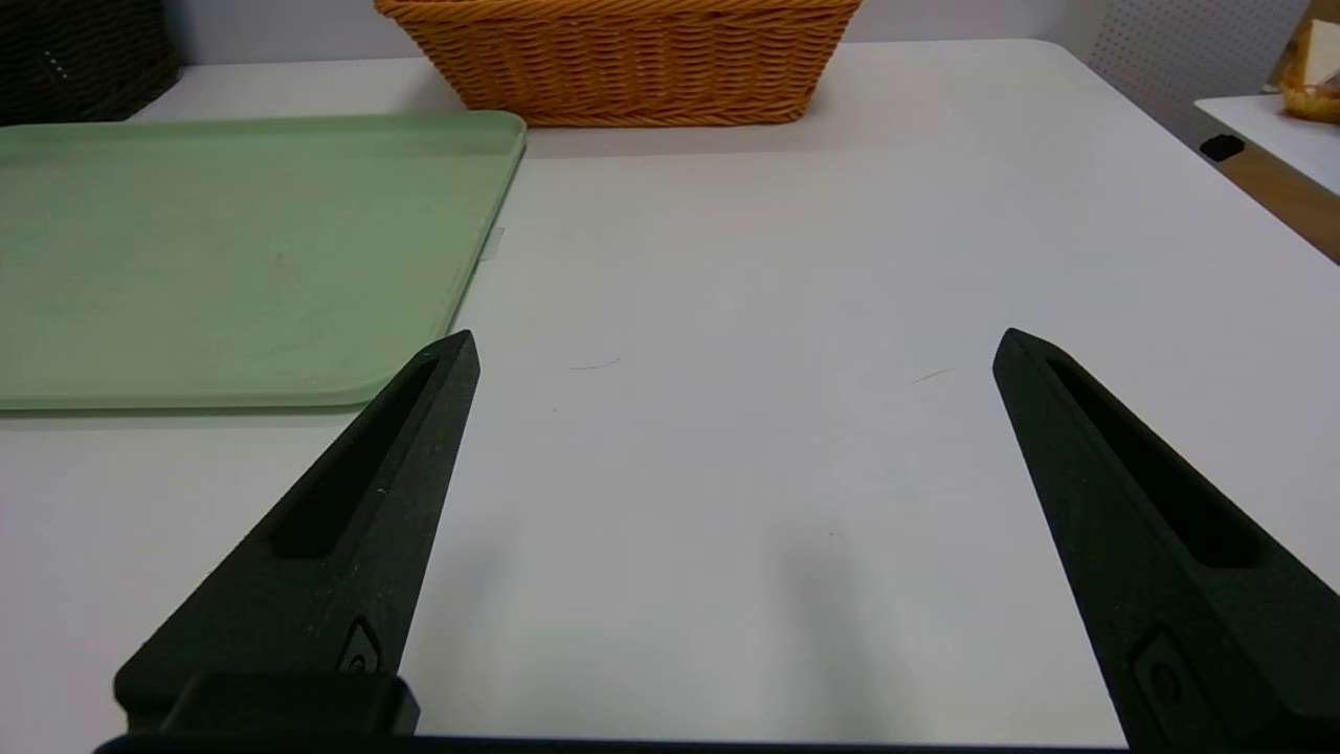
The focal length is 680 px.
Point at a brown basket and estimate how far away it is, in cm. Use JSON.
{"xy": [565, 61], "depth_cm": 41.3}
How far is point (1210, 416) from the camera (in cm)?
24.1
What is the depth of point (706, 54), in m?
0.405
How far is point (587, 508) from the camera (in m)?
0.220
